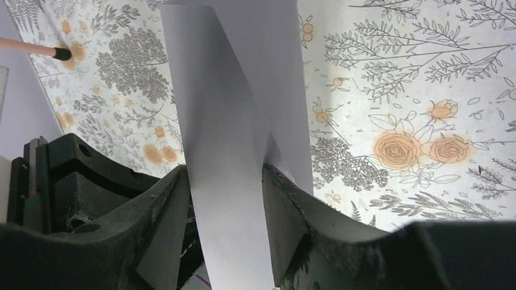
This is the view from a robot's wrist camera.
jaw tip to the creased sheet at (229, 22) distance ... 0.069 meters
